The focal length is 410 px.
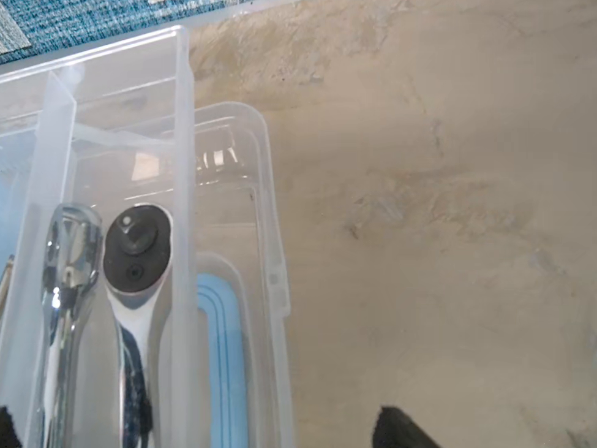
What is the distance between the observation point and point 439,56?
0.953 feet

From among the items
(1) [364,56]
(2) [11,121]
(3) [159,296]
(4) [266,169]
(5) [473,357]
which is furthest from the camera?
(1) [364,56]

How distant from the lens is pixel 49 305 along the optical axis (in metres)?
0.117

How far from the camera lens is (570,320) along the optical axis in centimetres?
22.5

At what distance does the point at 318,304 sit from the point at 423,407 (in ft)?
0.204

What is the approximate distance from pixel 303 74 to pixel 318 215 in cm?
10.4

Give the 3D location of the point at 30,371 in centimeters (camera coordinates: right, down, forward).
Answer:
(-8.1, 4.3, 11.3)

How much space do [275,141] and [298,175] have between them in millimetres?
30

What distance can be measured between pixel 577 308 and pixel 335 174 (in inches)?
4.92

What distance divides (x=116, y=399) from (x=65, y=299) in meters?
0.032

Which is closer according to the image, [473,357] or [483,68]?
[473,357]

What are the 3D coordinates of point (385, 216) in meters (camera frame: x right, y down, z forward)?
(0.045, -0.005, 0.252)

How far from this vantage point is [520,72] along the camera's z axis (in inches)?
10.99

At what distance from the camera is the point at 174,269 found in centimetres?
11.9

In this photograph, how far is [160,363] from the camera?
0.378 ft

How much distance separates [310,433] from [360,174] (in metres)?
0.136

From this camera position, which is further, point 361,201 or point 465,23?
point 465,23

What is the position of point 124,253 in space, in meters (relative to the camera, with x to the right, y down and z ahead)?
(-0.054, 0.009, 0.121)

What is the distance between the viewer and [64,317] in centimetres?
11.6

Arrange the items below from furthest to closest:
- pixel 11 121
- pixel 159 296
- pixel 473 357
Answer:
pixel 473 357, pixel 11 121, pixel 159 296

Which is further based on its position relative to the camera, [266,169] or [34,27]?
[34,27]

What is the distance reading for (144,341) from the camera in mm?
115

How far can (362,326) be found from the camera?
0.229 m
